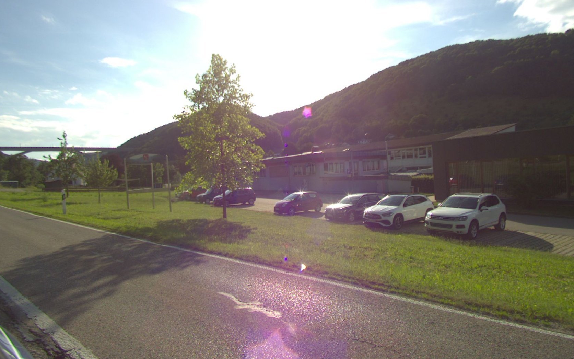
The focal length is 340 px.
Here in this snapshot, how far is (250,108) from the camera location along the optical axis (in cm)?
1613

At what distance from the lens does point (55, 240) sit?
27.4 ft

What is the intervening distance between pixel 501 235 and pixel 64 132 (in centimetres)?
4197

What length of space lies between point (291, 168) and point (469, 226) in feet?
117

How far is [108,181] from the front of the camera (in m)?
30.3

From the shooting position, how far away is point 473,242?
1313 centimetres

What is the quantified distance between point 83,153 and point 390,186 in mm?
34067

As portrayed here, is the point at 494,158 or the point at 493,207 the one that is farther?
the point at 494,158

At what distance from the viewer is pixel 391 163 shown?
5595 centimetres

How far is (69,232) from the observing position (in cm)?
984

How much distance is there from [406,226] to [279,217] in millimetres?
7959

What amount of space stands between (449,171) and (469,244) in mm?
16772

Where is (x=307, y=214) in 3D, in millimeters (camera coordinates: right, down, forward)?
(1411, 2387, 24191)

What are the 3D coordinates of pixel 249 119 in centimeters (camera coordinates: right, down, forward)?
(-180, -278, 1627)

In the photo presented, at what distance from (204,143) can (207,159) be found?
5.12 ft

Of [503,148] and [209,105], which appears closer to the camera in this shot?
[209,105]

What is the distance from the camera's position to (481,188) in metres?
26.2

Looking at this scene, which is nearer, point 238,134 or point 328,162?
point 238,134

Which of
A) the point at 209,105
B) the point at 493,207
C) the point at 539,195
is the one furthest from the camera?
the point at 539,195

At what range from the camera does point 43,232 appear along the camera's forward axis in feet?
31.7

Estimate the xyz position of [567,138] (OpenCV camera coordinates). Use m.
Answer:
(17.39, -2.46, 21.41)

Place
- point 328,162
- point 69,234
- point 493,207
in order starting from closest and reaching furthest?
point 69,234 < point 493,207 < point 328,162

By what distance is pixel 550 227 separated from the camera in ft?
53.4
